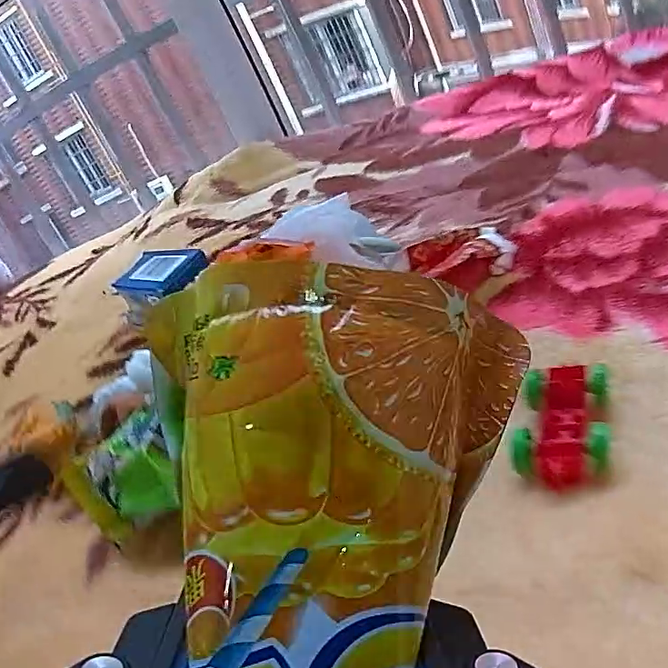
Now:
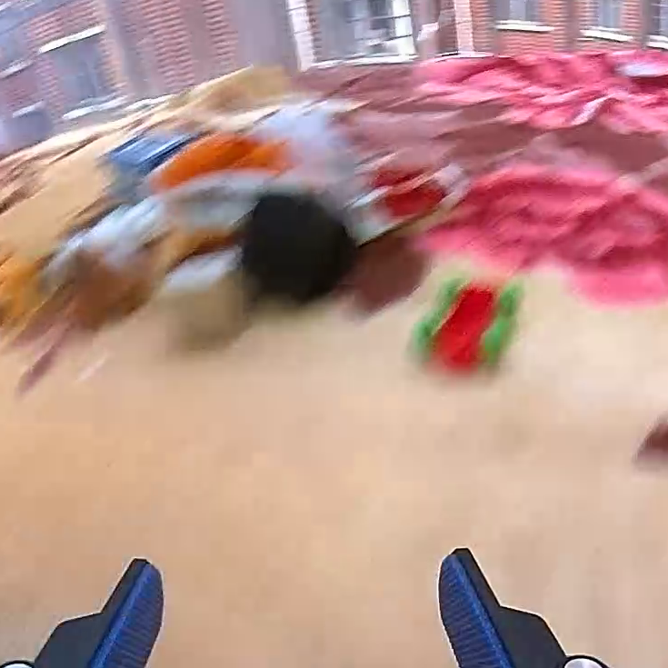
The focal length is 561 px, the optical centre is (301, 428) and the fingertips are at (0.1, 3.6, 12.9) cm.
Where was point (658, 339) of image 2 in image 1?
out of view
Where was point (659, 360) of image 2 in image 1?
out of view
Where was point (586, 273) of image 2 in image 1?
[663, 316]
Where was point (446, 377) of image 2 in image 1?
[557, 499]
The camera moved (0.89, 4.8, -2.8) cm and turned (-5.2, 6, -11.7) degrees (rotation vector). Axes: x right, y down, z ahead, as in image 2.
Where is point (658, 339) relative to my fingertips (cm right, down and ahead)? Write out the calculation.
Same point in image 1: out of view, so can't triangulate
Estimated depth ~ 24.1 cm
Right of the camera ~ 18.2 cm
Down from the camera ~ -4.6 cm
Offset = (right, down, depth) - fingertips = (18.2, -4.6, 24.1) - (0.1, 3.6, 12.9) = (18.1, -8.2, 11.2) cm
Between the fingers? no
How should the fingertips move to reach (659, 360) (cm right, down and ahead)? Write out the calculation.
Same point in image 1: out of view, so can't triangulate
Estimated depth ~ 22.6 cm
Right of the camera ~ 17.1 cm
Down from the camera ~ -3.3 cm
Offset = (right, down, depth) - fingertips = (17.1, -3.3, 22.6) - (0.1, 3.6, 12.9) = (17.0, -6.9, 9.7) cm
Between the fingers? no
